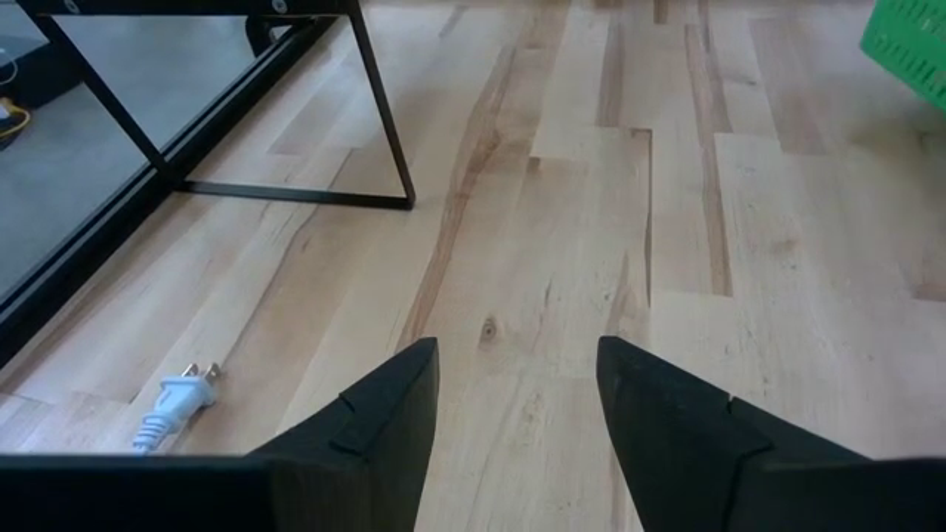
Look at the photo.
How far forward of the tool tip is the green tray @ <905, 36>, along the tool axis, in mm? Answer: 255 millimeters
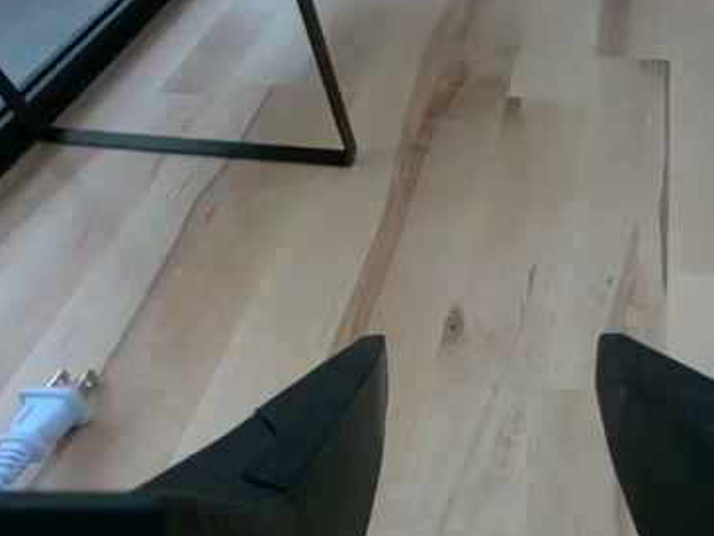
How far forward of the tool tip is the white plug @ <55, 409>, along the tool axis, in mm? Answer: 102 millimeters
